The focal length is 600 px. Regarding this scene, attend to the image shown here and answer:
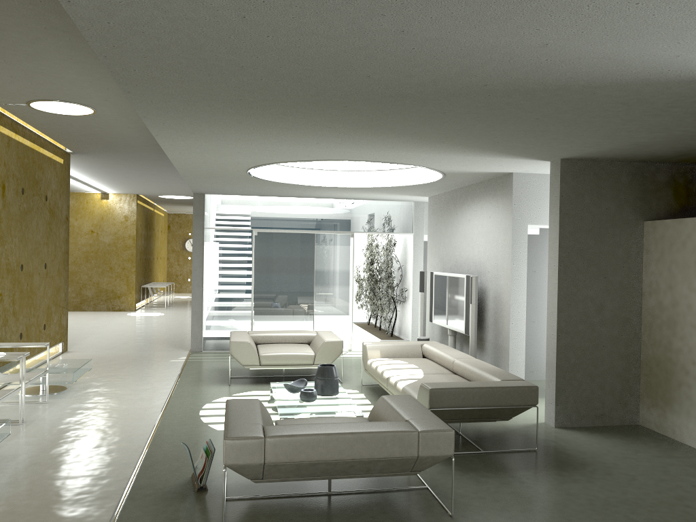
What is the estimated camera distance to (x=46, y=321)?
8.97 metres

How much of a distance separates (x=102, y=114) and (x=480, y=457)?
5623mm

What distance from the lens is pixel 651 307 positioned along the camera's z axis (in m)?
6.07

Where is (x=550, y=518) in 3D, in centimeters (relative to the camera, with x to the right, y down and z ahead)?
(132, 168, 394)

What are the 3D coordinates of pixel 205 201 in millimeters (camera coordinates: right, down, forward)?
(-2430, -1015, 10285)

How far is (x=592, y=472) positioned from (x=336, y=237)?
260 inches

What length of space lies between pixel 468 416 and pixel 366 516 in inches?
67.9

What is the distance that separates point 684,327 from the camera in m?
5.62

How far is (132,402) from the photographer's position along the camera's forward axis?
6772mm

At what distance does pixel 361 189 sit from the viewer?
9254 millimetres

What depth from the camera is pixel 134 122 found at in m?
7.53

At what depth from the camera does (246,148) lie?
579cm

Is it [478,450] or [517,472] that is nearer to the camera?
[517,472]

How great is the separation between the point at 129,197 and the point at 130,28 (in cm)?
1505

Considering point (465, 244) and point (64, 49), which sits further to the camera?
point (465, 244)

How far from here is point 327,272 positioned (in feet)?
34.9

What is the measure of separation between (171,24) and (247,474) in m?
2.61

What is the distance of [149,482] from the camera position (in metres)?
4.41

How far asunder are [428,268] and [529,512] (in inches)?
246

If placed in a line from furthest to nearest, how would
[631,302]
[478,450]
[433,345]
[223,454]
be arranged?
[433,345], [631,302], [478,450], [223,454]

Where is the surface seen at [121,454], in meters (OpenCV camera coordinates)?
(-1.89, 1.61, 5.02)

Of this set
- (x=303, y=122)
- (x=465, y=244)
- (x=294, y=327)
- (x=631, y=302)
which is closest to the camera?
(x=303, y=122)

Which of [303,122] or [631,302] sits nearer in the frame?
[303,122]
